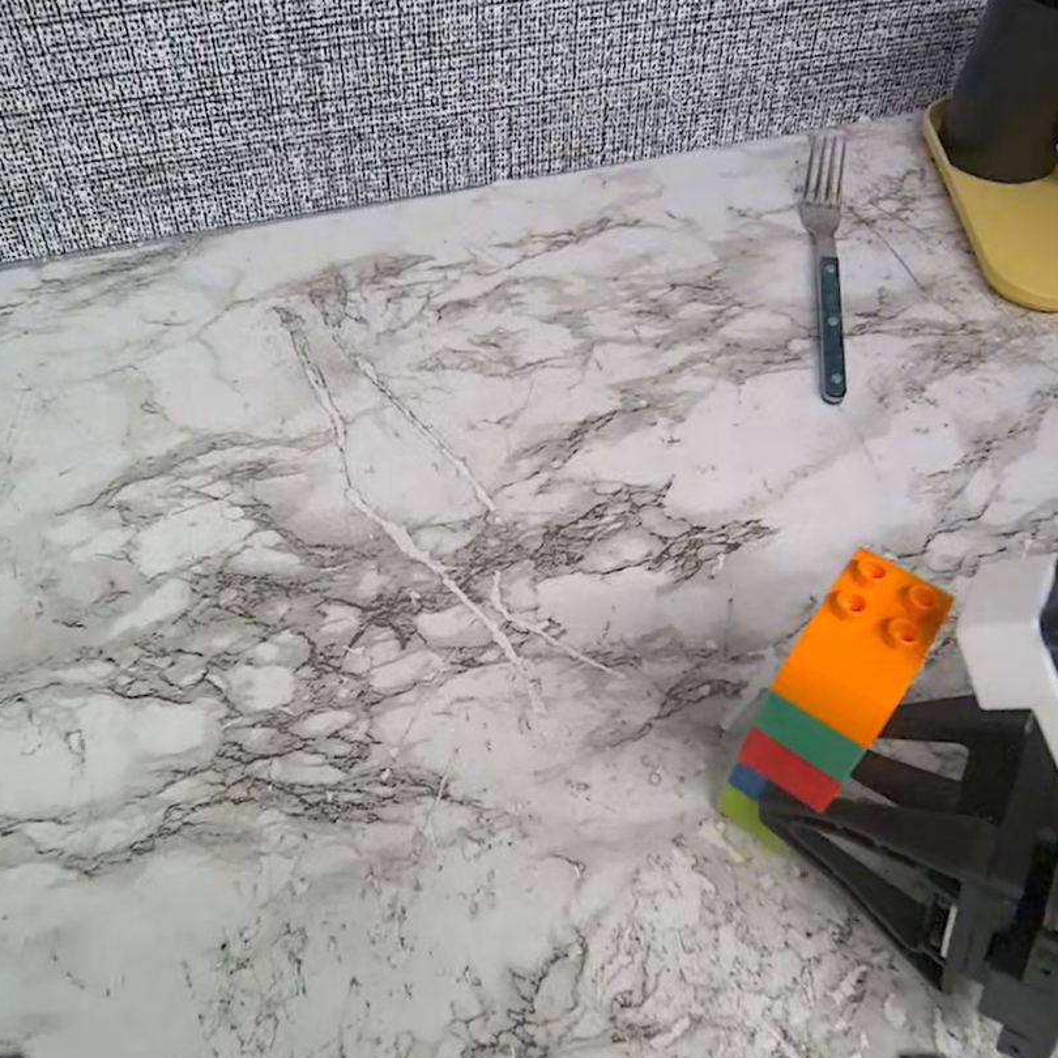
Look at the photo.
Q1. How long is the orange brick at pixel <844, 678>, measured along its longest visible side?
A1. 4.7 centimeters

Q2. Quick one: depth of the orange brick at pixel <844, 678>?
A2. 25.5 centimeters

